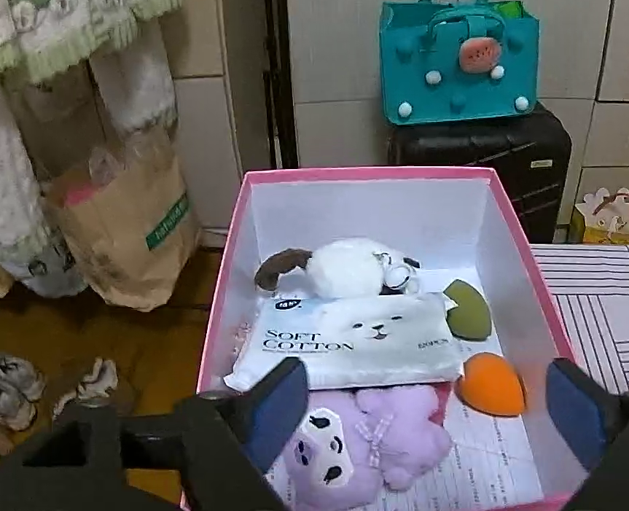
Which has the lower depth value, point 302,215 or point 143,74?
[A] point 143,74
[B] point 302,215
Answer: B
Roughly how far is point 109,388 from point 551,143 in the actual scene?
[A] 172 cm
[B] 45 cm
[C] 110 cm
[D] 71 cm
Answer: C
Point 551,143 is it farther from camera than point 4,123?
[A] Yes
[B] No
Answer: A
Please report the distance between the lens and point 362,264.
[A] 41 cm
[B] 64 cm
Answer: A
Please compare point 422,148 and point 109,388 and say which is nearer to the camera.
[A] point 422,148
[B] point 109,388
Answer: A
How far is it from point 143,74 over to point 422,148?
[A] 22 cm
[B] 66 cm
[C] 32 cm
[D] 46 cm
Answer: B
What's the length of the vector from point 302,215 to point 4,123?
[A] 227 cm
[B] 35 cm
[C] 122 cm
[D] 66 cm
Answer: D
